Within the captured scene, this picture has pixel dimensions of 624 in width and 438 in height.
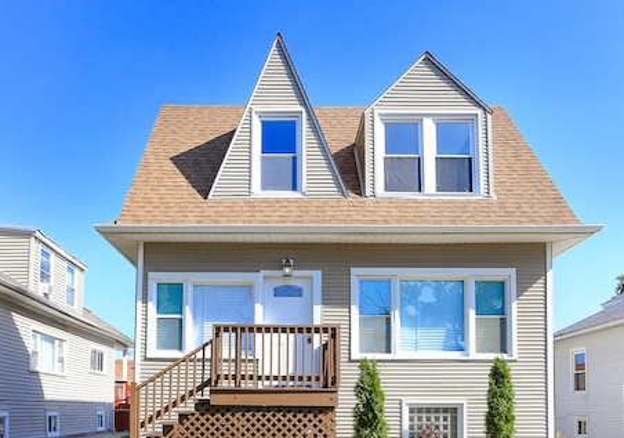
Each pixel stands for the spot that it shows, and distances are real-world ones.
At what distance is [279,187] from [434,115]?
123 inches

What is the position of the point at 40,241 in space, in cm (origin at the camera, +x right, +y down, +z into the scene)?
(-760, 62, 1990)

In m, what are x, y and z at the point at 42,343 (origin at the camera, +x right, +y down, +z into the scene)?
(-7.47, 3.44, 19.53)

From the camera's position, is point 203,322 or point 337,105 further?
point 337,105

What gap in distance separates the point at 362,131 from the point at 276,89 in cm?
180

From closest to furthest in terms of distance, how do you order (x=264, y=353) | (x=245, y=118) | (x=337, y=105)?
(x=264, y=353) → (x=245, y=118) → (x=337, y=105)

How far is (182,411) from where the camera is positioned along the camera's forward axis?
10811 mm

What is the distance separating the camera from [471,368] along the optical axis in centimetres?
1183

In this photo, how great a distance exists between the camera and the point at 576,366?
21.4 meters

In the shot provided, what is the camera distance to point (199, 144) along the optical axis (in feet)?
46.9

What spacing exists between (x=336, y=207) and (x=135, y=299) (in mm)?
3764

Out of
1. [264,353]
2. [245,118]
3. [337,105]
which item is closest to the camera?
[264,353]

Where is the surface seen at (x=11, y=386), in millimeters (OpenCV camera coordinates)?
(-7391, 4115, 17340)

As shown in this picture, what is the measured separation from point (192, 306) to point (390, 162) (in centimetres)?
438

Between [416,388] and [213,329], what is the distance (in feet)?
12.1

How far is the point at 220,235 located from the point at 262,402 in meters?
2.99

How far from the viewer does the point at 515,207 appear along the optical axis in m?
12.3

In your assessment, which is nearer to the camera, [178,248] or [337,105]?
[178,248]

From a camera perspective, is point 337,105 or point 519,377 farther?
point 337,105

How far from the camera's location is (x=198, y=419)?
10.3 meters

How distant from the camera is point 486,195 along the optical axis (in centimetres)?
1263

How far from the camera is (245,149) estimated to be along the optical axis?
12.9 meters

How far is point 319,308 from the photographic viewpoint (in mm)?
11928
